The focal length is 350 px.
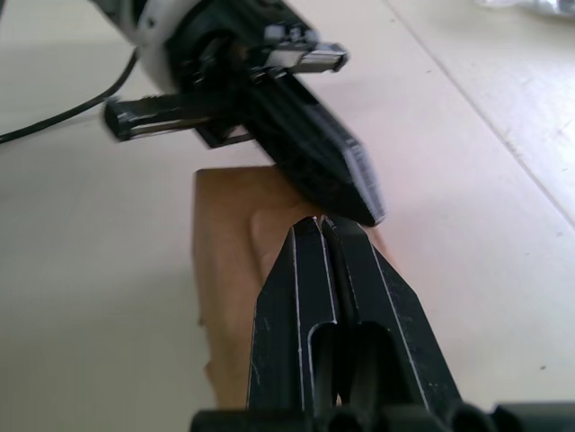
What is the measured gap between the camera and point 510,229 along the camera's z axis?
0.717 feet

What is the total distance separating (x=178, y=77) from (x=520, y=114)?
27.4cm

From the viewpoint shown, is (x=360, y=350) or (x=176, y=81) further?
(x=176, y=81)

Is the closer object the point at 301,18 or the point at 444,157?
the point at 301,18

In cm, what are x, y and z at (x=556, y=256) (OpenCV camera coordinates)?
(16.2, 2.5, 20.9)

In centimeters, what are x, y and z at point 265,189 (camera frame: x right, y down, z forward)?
(-0.8, -0.9, 12.6)

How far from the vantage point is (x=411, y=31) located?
33.7cm

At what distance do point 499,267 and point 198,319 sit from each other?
0.171 meters

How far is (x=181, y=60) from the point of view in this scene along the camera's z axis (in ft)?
0.459

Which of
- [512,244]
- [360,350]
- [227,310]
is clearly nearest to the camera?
[360,350]

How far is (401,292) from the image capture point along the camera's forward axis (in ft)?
0.220

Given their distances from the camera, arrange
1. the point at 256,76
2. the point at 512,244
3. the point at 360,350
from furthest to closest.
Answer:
the point at 512,244, the point at 256,76, the point at 360,350

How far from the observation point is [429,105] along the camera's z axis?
0.925 ft

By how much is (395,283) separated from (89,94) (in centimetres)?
25.7

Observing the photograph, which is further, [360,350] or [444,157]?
[444,157]

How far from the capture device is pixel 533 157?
0.839 ft

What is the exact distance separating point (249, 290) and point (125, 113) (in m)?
0.070

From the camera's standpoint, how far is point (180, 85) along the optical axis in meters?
0.146

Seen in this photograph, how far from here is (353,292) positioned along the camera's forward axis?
0.213 ft

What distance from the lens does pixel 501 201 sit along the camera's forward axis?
0.759 feet

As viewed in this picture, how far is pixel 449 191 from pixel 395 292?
19.1cm

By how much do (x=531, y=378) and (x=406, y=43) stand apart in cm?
28.7

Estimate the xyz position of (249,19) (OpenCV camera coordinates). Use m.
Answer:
(-0.014, -0.071, 0.127)
